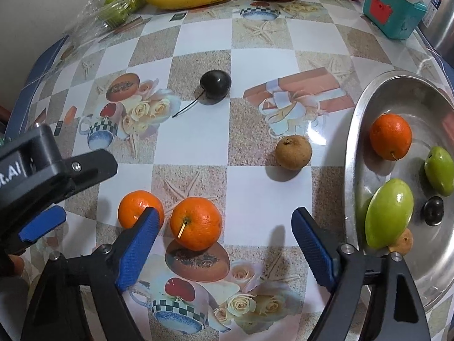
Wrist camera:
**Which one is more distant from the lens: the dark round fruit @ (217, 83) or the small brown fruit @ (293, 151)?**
the dark round fruit

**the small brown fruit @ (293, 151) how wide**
26 mm

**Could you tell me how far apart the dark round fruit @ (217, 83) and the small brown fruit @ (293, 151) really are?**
84 mm

